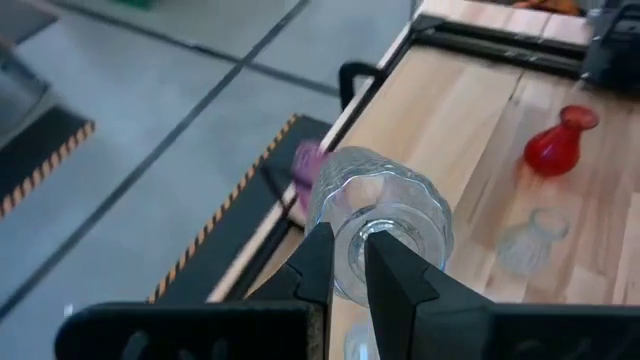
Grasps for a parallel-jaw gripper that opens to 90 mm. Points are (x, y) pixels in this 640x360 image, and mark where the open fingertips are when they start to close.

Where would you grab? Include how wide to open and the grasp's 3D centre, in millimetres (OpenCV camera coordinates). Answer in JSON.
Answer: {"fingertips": [[542, 123], [591, 145]], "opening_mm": 64, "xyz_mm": [332, -66, 437]}

